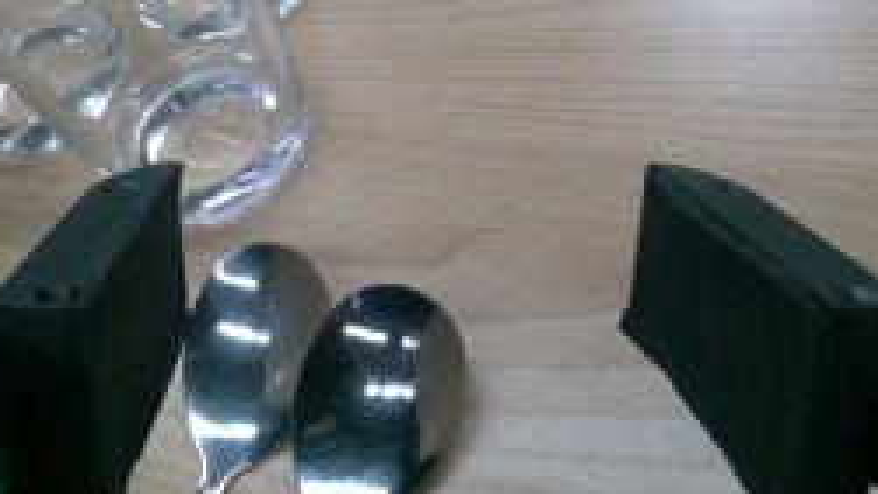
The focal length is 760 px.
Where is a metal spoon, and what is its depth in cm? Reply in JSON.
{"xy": [379, 404], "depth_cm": 15.2}
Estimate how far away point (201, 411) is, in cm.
17.1
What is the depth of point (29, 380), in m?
0.07
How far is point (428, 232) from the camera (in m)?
0.20
